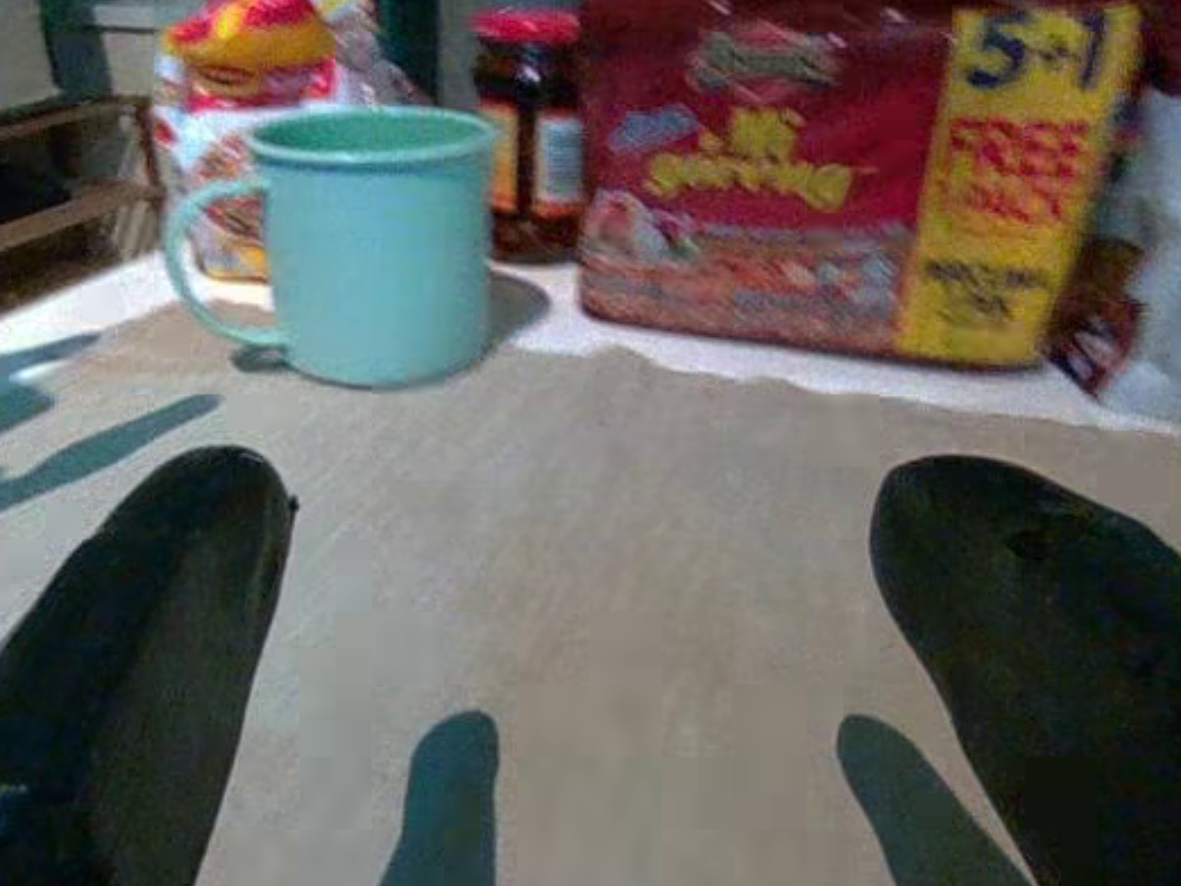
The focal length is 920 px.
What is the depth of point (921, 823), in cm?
15.6
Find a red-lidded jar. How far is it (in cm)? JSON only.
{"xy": [524, 73], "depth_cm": 39.1}
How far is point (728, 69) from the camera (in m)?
0.308
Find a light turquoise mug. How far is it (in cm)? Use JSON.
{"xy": [377, 220], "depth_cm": 28.3}
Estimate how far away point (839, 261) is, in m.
0.317
